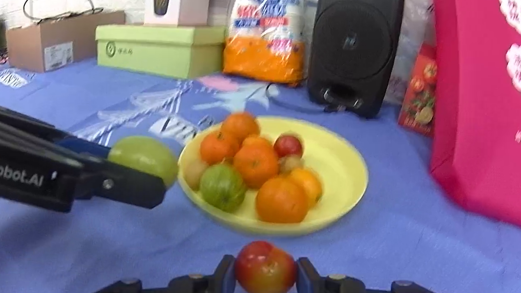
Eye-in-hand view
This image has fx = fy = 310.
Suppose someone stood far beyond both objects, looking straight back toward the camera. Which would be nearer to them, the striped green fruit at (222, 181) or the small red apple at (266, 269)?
the striped green fruit
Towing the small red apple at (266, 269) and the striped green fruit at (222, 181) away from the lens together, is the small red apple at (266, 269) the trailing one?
yes
